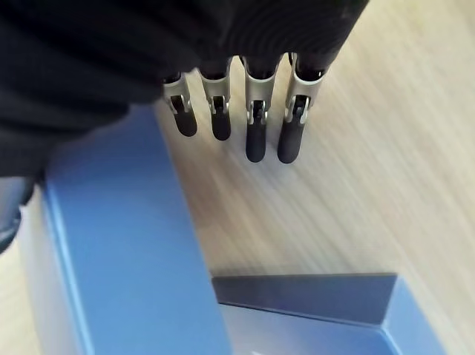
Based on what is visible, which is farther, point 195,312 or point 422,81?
point 422,81

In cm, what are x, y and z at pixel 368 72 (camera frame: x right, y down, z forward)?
(6.4, -5.3, 10.4)

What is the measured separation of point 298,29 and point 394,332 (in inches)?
5.20

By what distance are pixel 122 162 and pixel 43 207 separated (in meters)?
0.024

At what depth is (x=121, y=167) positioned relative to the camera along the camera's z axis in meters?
0.072

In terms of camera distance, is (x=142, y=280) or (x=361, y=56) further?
(x=361, y=56)

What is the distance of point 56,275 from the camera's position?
0.201 feet

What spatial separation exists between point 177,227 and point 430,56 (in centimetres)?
12.1

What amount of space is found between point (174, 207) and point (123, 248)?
20mm

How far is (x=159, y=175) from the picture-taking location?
0.078 m

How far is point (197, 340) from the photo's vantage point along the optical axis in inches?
2.80

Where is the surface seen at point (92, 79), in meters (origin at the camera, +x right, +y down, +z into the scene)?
(-0.028, -0.022, 0.046)

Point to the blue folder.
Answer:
(125, 244)

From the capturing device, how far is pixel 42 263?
75mm

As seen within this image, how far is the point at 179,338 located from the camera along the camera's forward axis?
0.069 metres

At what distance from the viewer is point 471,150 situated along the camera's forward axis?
0.091 m

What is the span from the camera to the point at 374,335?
107 millimetres

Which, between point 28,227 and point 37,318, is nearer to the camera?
point 28,227
